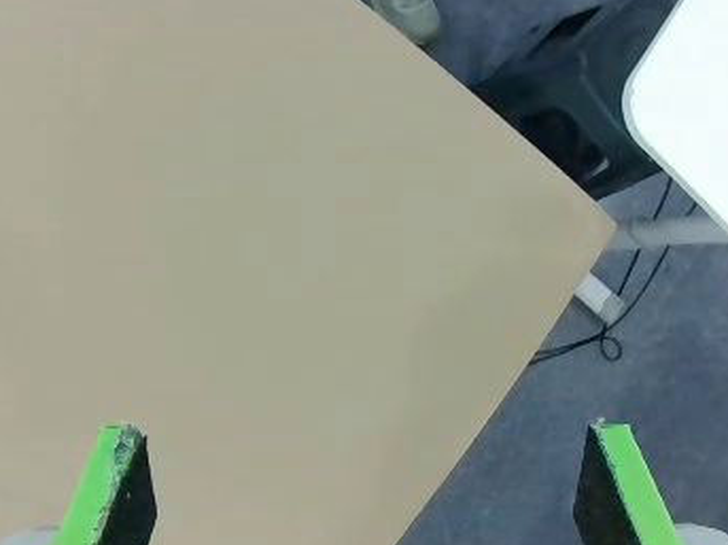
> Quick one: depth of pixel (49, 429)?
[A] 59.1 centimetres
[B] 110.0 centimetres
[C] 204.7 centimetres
A
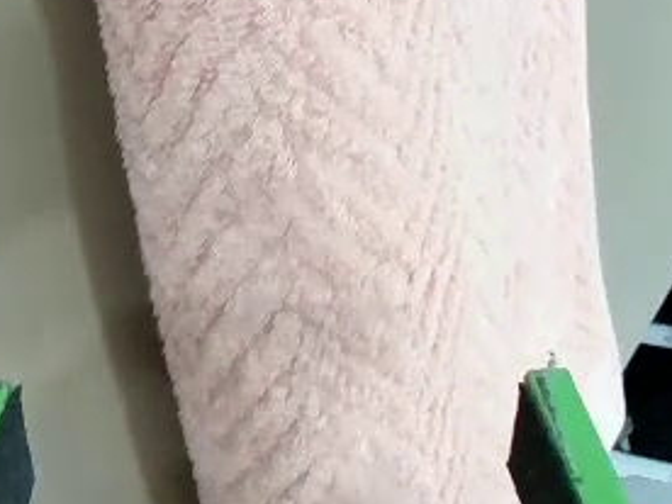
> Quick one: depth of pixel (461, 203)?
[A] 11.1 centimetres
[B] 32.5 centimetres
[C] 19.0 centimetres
C
